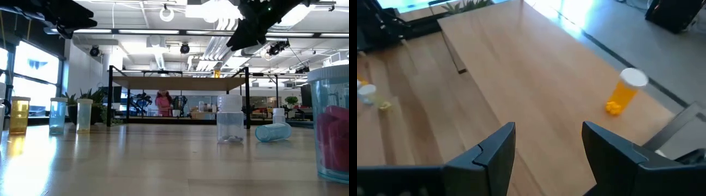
| distance from fingertips to the orange bottle at x=625, y=91 | 4.8 inches |
